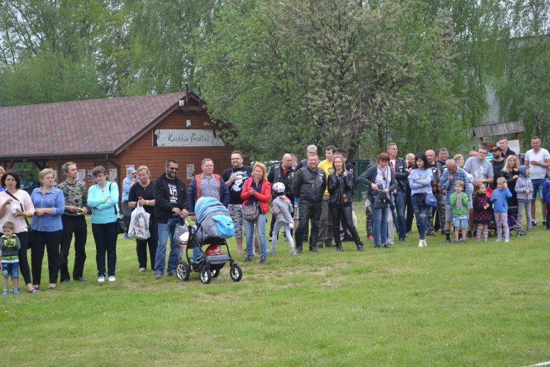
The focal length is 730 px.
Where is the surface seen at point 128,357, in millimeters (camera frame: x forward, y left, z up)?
(7280, 1461, -1734)

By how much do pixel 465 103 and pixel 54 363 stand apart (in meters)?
34.2

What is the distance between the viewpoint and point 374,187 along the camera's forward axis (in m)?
14.5

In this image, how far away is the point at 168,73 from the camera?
150ft

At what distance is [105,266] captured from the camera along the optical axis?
12.7 metres

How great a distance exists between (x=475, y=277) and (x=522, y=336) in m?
3.44

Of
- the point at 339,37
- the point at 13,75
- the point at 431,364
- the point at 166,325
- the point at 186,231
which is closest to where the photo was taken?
the point at 431,364

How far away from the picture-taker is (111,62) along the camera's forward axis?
57.0 m

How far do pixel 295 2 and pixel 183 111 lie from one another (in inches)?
298

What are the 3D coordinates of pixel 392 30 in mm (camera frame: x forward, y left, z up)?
(31462, -5074, 6595)

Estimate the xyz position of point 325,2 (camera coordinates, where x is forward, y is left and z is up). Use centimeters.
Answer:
(3022, -209, 748)

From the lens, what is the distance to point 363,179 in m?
14.9

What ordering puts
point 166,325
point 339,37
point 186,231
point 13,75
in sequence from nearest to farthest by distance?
1. point 166,325
2. point 186,231
3. point 339,37
4. point 13,75

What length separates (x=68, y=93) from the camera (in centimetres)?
4859

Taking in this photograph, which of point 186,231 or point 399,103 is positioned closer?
point 186,231

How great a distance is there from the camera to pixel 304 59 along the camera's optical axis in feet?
102

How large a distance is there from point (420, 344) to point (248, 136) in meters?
25.9

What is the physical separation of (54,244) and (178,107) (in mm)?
22755

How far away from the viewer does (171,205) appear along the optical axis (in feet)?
39.3

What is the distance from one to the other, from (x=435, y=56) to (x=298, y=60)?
628cm

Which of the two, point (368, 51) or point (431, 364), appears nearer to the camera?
point (431, 364)

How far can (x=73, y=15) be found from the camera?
172ft
